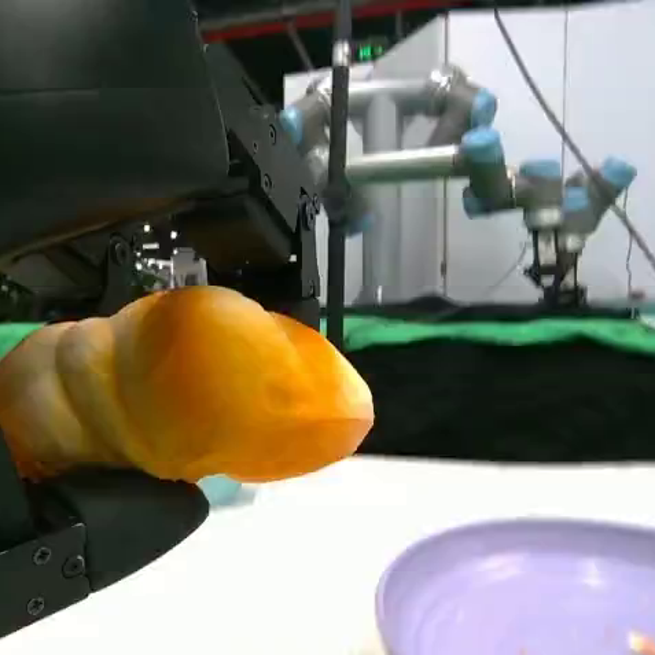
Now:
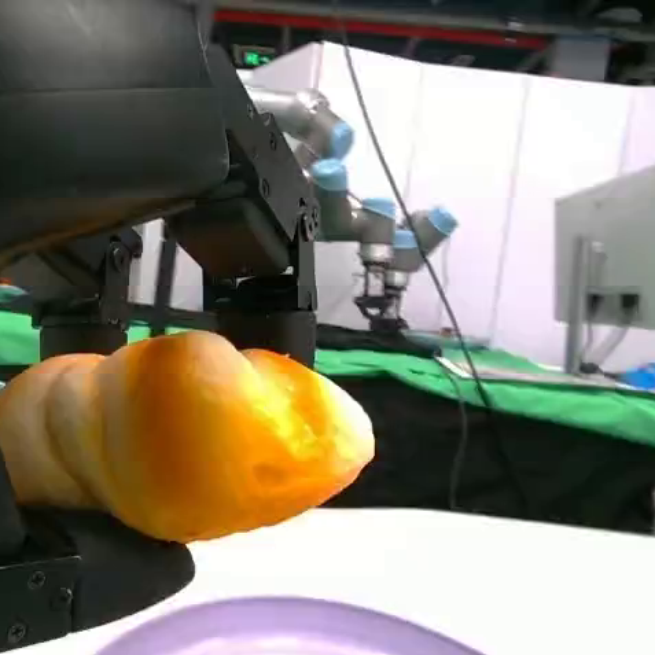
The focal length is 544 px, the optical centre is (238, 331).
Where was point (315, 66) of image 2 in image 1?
[442, 42]
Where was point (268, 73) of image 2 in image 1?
[390, 61]
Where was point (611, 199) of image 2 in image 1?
out of view
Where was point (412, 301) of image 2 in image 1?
[588, 266]
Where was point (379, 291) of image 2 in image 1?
[551, 259]
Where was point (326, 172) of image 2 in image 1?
[479, 143]
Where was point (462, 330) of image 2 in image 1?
[652, 294]
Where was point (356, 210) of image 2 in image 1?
[515, 177]
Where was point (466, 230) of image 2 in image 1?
[643, 181]
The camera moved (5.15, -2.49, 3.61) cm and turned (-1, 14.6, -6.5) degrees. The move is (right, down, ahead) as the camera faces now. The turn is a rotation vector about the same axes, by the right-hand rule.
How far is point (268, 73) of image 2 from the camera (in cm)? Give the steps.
Same point in image 1: (390, 61)
Lens distortion: small
With the camera's turn undone = (390, 61) rotated by (1, -14.6, 6.5) degrees = (277, 72)
Shift in x = 277 − 268 = 9 px, too small to triangulate
Depth ≈ 207.3 cm
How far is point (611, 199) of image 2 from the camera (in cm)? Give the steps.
Same point in image 1: out of view, so can't triangulate
Depth ≈ 125.1 cm
